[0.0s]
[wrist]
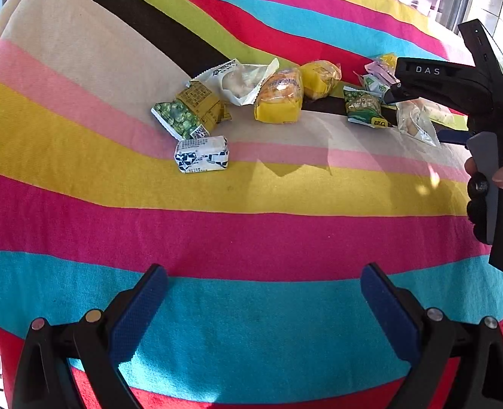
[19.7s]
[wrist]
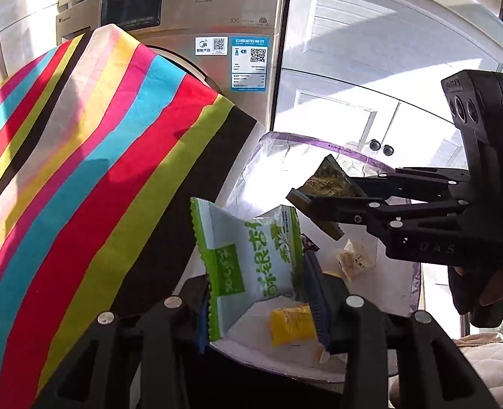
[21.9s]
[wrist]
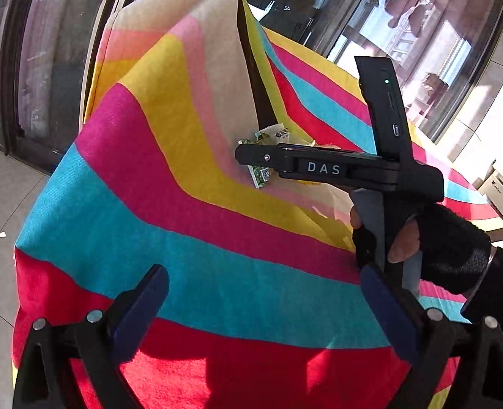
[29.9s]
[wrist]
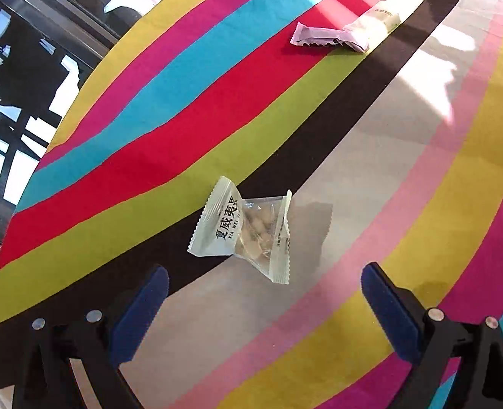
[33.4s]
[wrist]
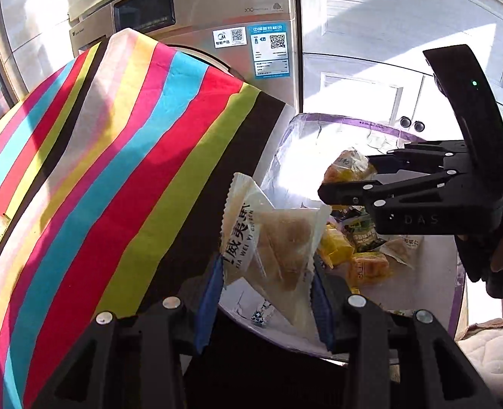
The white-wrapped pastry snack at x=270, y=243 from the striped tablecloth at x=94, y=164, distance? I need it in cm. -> 32.4
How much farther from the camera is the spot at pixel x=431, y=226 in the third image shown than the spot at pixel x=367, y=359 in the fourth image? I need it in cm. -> 3.9
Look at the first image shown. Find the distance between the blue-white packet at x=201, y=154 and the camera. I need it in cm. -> 14.9
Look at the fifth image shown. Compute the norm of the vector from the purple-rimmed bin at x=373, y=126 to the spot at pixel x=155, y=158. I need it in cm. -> 32.1
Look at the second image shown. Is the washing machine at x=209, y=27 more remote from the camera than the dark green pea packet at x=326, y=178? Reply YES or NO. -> YES.
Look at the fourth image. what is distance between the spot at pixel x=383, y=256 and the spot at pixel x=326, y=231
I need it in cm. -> 4.3
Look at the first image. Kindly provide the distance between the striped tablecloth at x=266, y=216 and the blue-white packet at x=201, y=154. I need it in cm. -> 5.9
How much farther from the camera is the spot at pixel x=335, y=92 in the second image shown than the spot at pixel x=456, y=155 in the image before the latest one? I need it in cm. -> 32.4
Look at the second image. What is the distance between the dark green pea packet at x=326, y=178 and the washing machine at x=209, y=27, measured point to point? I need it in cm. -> 34.2
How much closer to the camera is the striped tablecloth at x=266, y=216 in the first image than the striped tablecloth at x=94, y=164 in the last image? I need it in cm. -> 16.0
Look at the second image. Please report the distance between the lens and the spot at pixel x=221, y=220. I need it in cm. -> 10.0
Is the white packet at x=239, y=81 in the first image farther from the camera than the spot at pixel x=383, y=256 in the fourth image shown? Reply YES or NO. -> YES.
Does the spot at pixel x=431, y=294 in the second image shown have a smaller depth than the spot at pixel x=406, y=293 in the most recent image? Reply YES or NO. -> NO.
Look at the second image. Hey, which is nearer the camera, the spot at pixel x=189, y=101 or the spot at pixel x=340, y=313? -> spot at pixel x=340, y=313
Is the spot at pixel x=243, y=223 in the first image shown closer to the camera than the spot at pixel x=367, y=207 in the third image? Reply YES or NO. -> YES.
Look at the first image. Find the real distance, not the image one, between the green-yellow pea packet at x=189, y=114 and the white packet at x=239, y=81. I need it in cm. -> 5.7
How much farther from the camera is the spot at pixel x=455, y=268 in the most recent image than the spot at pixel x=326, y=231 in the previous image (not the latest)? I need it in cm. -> 2.4
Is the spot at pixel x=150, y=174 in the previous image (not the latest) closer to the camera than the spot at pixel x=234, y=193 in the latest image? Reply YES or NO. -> NO.
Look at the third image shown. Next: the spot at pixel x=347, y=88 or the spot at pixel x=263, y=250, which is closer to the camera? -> spot at pixel x=263, y=250
